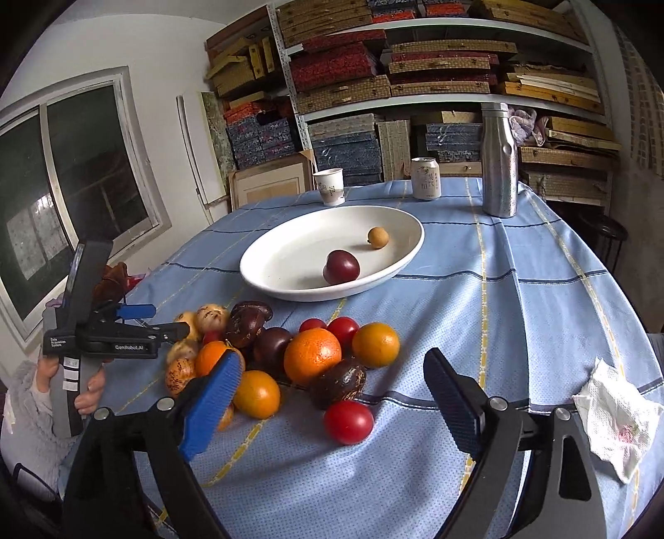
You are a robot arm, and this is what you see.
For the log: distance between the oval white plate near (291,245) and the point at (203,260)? 22.1cm
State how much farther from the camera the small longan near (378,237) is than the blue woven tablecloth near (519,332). 16.4cm
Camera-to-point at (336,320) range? 22.3cm
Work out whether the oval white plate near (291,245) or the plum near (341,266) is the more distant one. The oval white plate
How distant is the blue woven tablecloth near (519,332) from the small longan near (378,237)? 21.8cm
